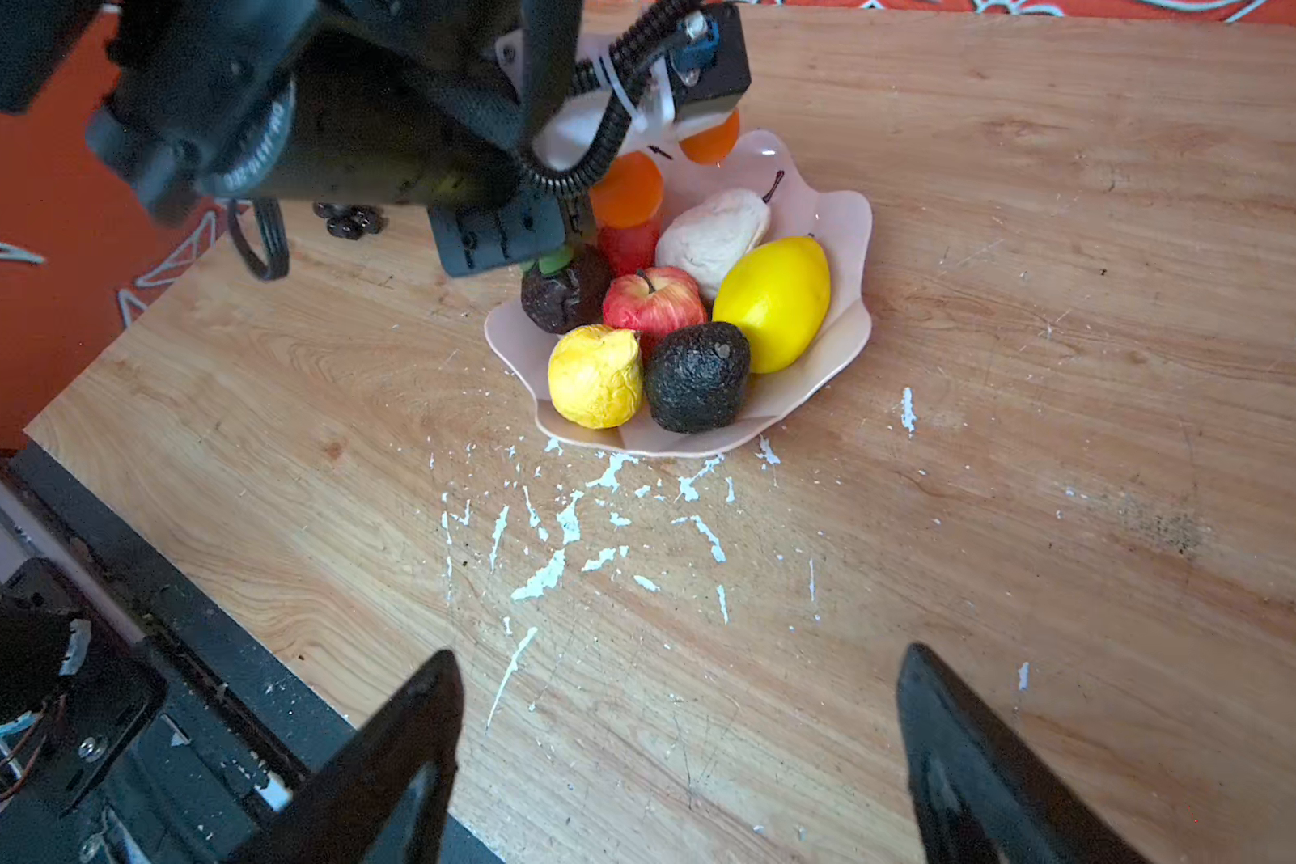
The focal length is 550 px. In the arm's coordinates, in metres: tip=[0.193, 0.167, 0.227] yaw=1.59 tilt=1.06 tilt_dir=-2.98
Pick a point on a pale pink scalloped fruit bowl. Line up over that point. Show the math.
Pale pink scalloped fruit bowl: at (848, 331)
Where the gripper would land: (786, 715)
Offset right in the image ≈ 0.059 m
Offset up in the image ≈ 0.174 m
Image right, in the arm's axes = (cos(yaw), sin(yaw)) = (cos(1.59), sin(1.59)) = (-0.019, 1.000)
Image up, in the arm's axes = (-sin(yaw), cos(yaw)) = (-1.000, -0.019)
Move = offset right × image right + offset up × image up = 0.059 × (-0.019, 1.000) + 0.174 × (-1.000, -0.019) = (-0.175, 0.056) m
New position = tip + move = (0.193, 0.167) + (-0.175, 0.056) = (0.018, 0.223) m
Distance to move = √((-0.175)² + 0.056²) = 0.184 m
Lined up before the move (within 0.02 m)? 0.184 ≥ 0.02, so no
